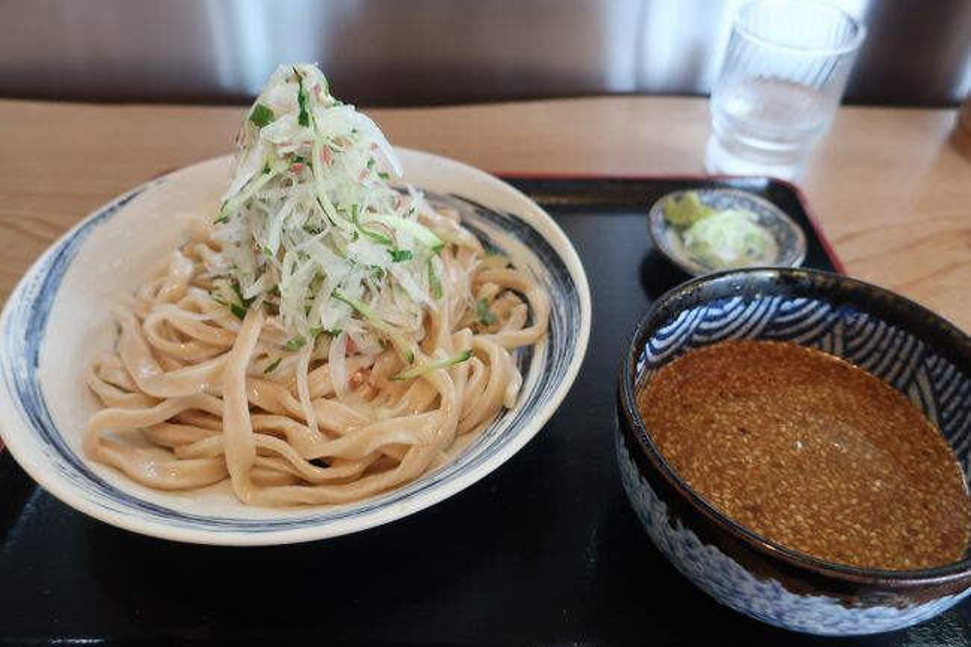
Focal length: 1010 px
the chopped green herb seen at [432, 366] grasp width	4 millimetres
bigger (the small white condiment dish seen at [726, 200] or the chopped green herb seen at [432, 366])	the small white condiment dish
distance between the small white condiment dish seen at [726, 200] and the chopped green herb seen at [432, 366]	207 millimetres
nearer item, the small white condiment dish seen at [726, 200] vs the chopped green herb seen at [432, 366]	the chopped green herb
